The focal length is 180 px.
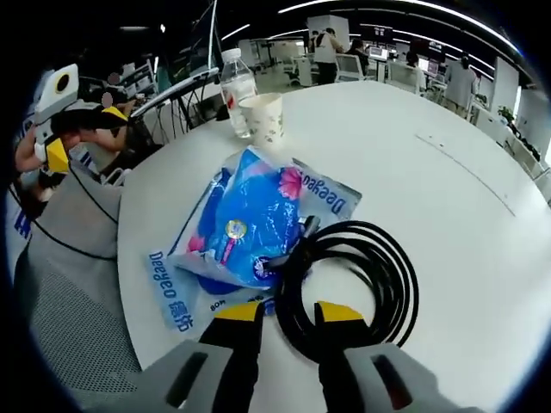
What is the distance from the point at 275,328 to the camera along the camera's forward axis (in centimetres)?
12.2

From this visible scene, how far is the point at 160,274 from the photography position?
0.137 m

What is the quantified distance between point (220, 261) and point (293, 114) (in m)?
0.371

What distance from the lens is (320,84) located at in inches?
100.55

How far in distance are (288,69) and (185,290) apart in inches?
184.88

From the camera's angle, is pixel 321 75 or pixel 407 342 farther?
pixel 321 75

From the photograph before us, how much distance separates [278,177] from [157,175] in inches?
10.73

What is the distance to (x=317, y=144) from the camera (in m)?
0.275

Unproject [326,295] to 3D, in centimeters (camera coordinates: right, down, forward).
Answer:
(3.4, 6.4, 13.4)

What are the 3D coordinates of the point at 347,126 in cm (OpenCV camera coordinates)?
(12.4, -17.8, 31.4)

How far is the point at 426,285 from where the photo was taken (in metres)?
0.121

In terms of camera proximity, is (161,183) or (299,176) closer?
(299,176)

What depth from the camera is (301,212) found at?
17.4 centimetres

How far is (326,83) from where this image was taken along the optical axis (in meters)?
2.475

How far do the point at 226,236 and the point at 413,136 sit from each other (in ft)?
1.285

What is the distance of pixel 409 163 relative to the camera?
0.228m

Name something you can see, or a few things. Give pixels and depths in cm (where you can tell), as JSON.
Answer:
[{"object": "black coiled cable", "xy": [399, 284]}, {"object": "bottle", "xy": [237, 81], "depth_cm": 22.8}, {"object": "round white table", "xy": [430, 173], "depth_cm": 21.0}, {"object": "blue packet", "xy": [250, 215], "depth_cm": 16.5}]

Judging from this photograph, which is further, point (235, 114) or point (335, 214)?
point (235, 114)
